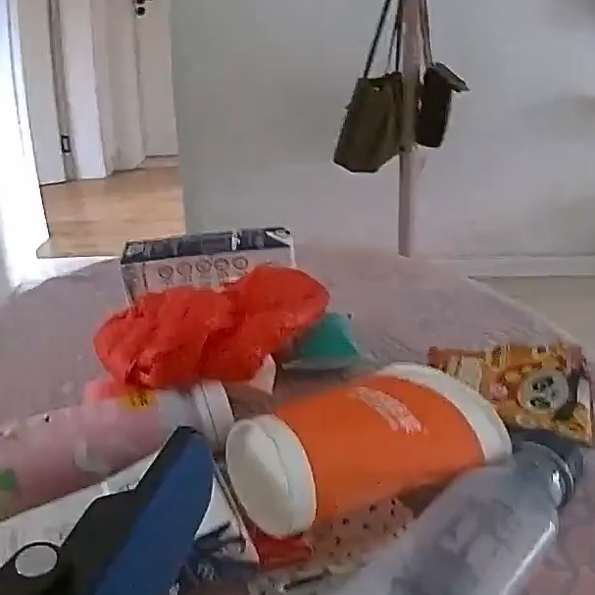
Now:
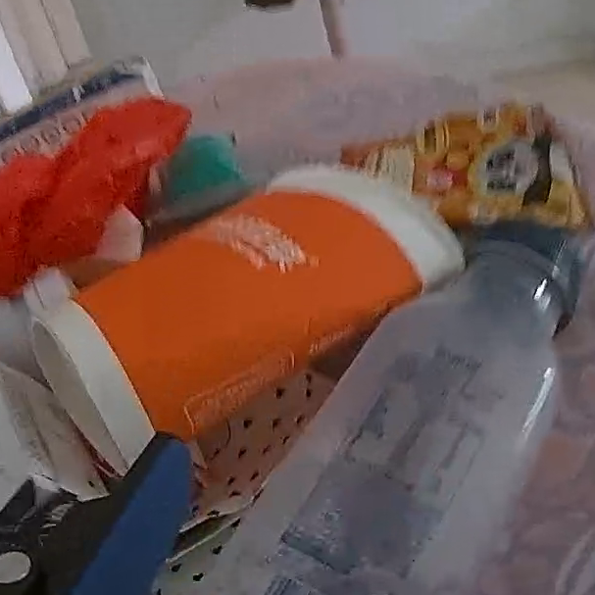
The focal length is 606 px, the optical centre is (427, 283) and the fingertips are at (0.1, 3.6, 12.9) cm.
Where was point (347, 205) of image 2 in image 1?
[447, 399]
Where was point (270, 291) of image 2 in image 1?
[397, 445]
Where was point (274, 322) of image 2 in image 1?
[397, 464]
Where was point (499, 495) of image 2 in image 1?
[506, 594]
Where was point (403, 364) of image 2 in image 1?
[471, 501]
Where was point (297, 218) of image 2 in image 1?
[417, 401]
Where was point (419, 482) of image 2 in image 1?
[474, 564]
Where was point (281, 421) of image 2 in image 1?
[371, 525]
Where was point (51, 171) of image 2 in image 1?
[232, 312]
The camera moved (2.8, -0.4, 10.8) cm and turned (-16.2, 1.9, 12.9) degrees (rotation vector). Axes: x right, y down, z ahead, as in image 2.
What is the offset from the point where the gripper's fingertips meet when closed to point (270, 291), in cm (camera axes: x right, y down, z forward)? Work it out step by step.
Match in image 1: (397, 445)
Lens distortion: small
Corrected for the turn = (397, 445) rotated by (16.2, -1.9, -12.9) degrees = (395, 276)
Parallax in x = 395 - 270 = 125 px
Pixels from centre = 395 - 427 = -32 px
Depth = (focal length * move right - pixels from centre * move ahead) / parallax = (606 * 2.8 - (-32) * 10.8) / 125 = (1696.8 - (-345.6)) / 125 = 2042.4 / 125 = 16.3 cm
Right of the camera ~ -4.4 cm
Down from the camera ~ 0.2 cm
Offset = (right, down, depth) - fingertips = (-4.4, 0.2, 16.3) - (0.1, 3.6, 12.9) = (-4.5, -3.4, 3.4) cm
Is that point where the fingertips would close? no
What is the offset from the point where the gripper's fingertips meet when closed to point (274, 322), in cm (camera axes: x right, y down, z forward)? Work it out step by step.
Match in image 1: (397, 464)
Lens distortion: small
Corrected for the turn = (397, 464) rotated by (16.2, -1.9, -12.9) degrees = (399, 293)
Parallax in x = 399 - 274 = 125 px
Pixels from centre = 399 - 427 = -28 px
Depth = (focal length * move right - pixels from centre * move ahead) / parallax = (606 * 2.8 - (-28) * 10.8) / 125 = (1696.8 - (-302.4)) / 125 = 1999.2 / 125 = 16.0 cm
Right of the camera = (x - centre x) * depth / focal length = (274 - 427) * 16.0 / 606 = -4.0 cm
Down from the camera = (y - centre y) * depth / focal length = (322 - 283) * 16.0 / 606 = 1.0 cm
Offset = (right, down, depth) - fingertips = (-4.0, 1.0, 16.0) - (0.1, 3.6, 12.9) = (-4.1, -2.6, 3.1) cm
Is that point where the fingertips would close? no
